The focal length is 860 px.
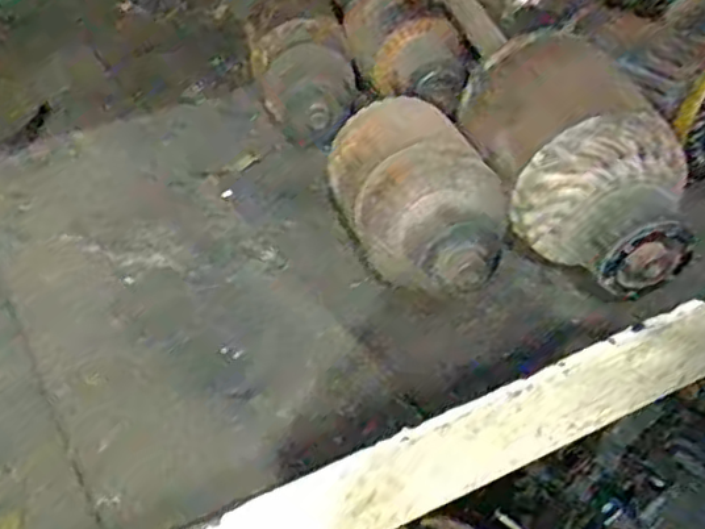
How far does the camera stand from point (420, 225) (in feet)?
0.882

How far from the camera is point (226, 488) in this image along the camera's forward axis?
23.5 cm

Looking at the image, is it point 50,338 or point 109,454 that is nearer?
point 109,454

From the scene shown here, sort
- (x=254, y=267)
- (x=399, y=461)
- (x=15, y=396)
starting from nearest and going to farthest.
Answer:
(x=399, y=461)
(x=15, y=396)
(x=254, y=267)

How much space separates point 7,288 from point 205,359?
86 millimetres

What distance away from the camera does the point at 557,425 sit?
0.856ft

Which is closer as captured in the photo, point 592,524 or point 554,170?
point 554,170

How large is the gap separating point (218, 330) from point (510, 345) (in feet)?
0.315

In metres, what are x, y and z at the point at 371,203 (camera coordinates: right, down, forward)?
(0.006, -0.020, 0.278)

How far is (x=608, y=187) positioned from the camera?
10.62 inches

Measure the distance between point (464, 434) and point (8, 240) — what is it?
0.644 ft

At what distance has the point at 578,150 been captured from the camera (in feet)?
0.884

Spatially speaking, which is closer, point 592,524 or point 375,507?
point 375,507

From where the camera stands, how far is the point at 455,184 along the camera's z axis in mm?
273

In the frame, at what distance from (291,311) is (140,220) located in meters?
0.085

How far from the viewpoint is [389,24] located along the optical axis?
389 mm

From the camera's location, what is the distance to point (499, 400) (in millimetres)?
240

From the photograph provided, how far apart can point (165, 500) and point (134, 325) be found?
7.8 cm

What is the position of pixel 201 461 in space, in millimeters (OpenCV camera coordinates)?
(-43, 56, 243)

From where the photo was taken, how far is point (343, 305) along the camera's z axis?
0.959 feet

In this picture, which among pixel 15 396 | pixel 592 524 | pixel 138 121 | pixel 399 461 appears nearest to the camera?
pixel 399 461

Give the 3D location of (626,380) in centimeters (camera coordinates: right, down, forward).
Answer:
(8.5, 3.6, 26.8)

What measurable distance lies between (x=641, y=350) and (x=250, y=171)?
180mm
